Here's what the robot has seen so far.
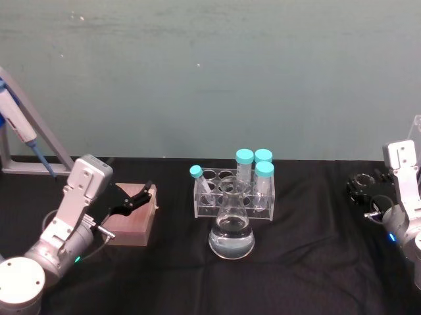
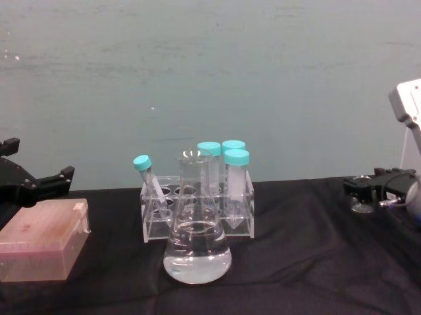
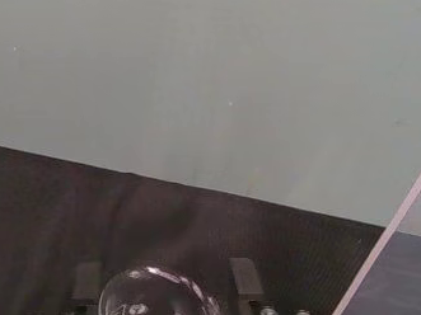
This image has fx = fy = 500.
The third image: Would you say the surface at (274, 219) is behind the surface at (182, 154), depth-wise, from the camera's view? no
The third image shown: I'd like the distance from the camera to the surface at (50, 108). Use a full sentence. The camera sees the surface at (50, 108) at a depth of 70.9 centimetres.
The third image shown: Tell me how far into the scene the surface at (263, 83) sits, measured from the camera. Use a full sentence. The estimated depth of the surface at (263, 83) from the camera is 67.1 centimetres.
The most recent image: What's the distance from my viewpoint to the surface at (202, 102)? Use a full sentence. Measured from the camera, the surface at (202, 102) is 69.5 centimetres away.
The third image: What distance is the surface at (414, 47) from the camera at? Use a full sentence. The distance between the lens and the surface at (414, 47) is 62.5 centimetres.
